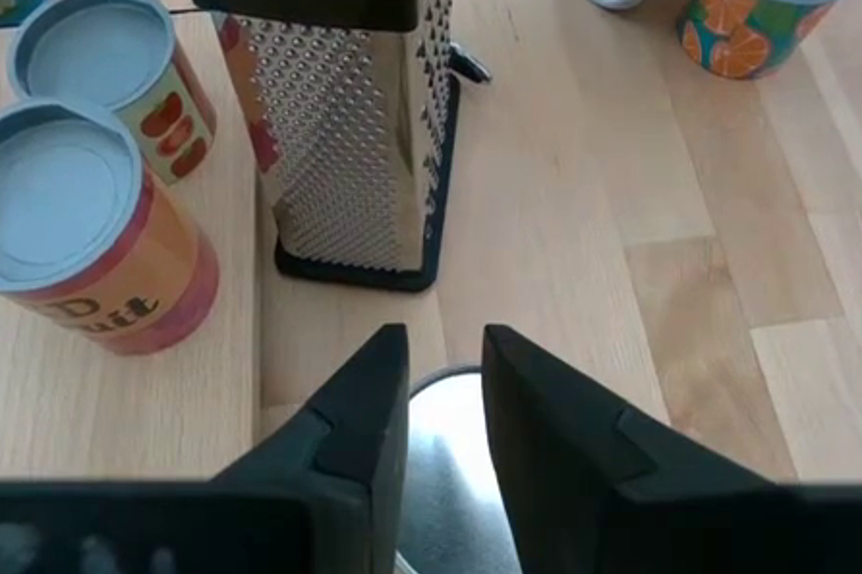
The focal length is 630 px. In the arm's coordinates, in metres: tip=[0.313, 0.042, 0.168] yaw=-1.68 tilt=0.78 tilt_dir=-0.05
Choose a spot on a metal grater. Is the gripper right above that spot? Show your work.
Metal grater: at (339, 60)
Going straight down, the gripper lands at: (445, 431)
Offset right in the image ≈ -0.026 m
Offset up in the image ≈ 0.087 m
Image right, in the arm's axes = (cos(yaw), sin(yaw)) = (cos(-1.68), sin(-1.68)) = (-0.109, -0.994)
Image up, in the arm's axes = (-sin(yaw), cos(yaw)) = (0.994, -0.109)
Move = offset right × image right + offset up × image up = -0.026 × (-0.109, -0.994) + 0.087 × (0.994, -0.109) = (0.089, 0.016) m
Target = tip + move = (0.313, 0.042) + (0.089, 0.016) = (0.402, 0.058) m
Length of the move = √(0.089² + 0.016²) = 0.090 m
Lined up (within 0.02 m)? 0.090 ≥ 0.02, so no
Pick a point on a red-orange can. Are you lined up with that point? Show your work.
Red-orange can: at (58, 229)
Going straight down, the gripper lands at: (445, 431)
Offset right in the image ≈ -0.114 m
Offset up in the image ≈ 0.056 m
Image right, in the arm's axes = (cos(yaw), sin(yaw)) = (cos(-1.68), sin(-1.68)) = (-0.109, -0.994)
Image up, in the arm's axes = (-sin(yaw), cos(yaw)) = (0.994, -0.109)
Move = offset right × image right + offset up × image up = -0.114 × (-0.109, -0.994) + 0.056 × (0.994, -0.109) = (0.068, 0.107) m
Target = tip + move = (0.313, 0.042) + (0.068, 0.107) = (0.381, 0.149) m
Length of the move = √(0.068² + 0.107²) = 0.127 m
Lined up (within 0.02 m)? 0.127 ≥ 0.02, so no
